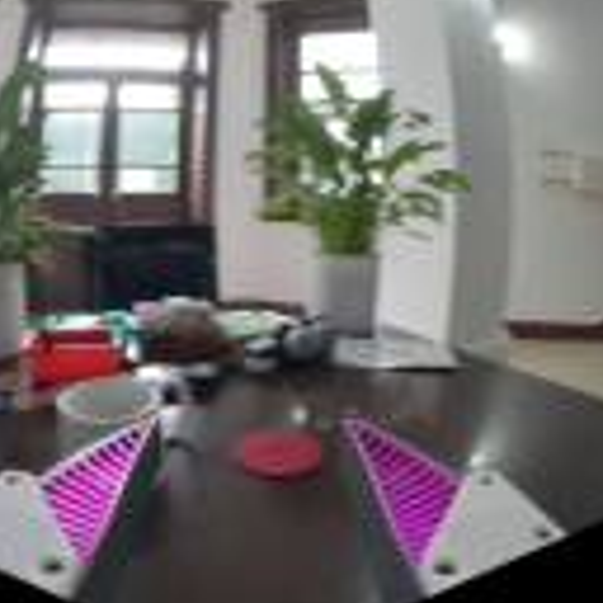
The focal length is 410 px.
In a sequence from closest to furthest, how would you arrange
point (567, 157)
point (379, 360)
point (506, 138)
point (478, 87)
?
point (379, 360), point (478, 87), point (506, 138), point (567, 157)

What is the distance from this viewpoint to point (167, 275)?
1.117 meters

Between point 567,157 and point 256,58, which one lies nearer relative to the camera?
point 567,157

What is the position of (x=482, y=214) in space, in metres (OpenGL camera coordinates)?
(0.724, 0.323, -1.487)

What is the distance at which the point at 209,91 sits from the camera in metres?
3.280

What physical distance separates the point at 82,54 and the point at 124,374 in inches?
150.44

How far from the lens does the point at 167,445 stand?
1.303 feet

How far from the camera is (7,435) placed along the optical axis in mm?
346

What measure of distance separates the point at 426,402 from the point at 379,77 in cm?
155.5

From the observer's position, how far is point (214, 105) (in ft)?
10.901

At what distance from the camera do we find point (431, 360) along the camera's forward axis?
0.669 metres

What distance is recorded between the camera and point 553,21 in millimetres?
2440

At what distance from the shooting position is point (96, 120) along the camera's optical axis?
125.50 inches

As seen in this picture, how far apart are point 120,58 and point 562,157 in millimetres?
4101

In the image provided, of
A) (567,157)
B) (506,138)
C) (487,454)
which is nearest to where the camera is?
(487,454)

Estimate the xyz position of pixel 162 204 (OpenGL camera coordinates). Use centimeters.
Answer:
(-128.6, 89.4, -361.5)

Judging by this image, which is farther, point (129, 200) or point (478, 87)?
point (129, 200)

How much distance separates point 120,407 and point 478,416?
1.366 ft

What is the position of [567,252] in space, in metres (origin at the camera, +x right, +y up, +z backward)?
(2.280, 0.347, -2.924)

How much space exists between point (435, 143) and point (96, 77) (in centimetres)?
354.5

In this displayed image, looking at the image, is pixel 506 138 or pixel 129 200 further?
pixel 129 200

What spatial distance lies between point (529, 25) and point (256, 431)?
12.939 feet

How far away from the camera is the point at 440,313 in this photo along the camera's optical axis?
4.898ft
